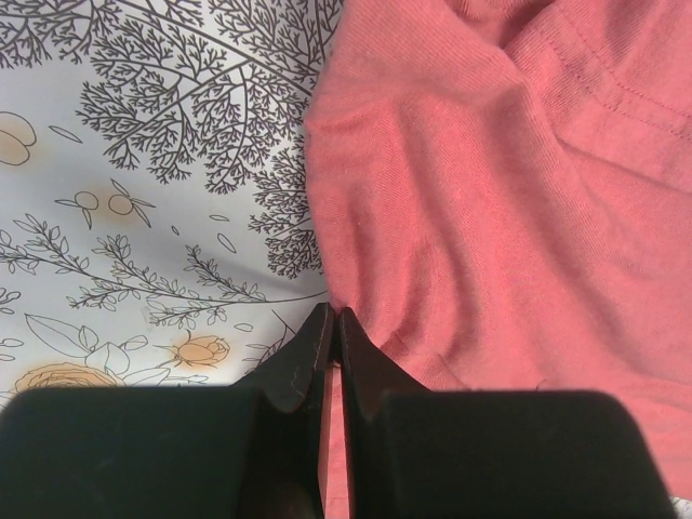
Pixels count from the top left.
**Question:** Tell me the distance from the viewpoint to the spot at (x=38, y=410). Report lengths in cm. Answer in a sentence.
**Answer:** The camera sees the spot at (x=38, y=410) at a depth of 3.2cm.

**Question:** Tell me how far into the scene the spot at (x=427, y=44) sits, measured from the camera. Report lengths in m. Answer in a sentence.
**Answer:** The range from the camera to the spot at (x=427, y=44) is 0.098m.

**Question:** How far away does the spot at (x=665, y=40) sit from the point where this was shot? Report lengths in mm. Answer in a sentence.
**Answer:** The spot at (x=665, y=40) appears at a camera distance of 115mm.

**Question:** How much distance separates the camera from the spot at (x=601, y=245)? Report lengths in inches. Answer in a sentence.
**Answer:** The camera sees the spot at (x=601, y=245) at a depth of 6.0in.

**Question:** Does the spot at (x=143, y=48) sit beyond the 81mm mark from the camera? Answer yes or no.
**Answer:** yes

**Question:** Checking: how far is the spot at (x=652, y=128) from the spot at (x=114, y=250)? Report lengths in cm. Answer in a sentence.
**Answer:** Going straight from the spot at (x=652, y=128) to the spot at (x=114, y=250) covers 17.4cm.

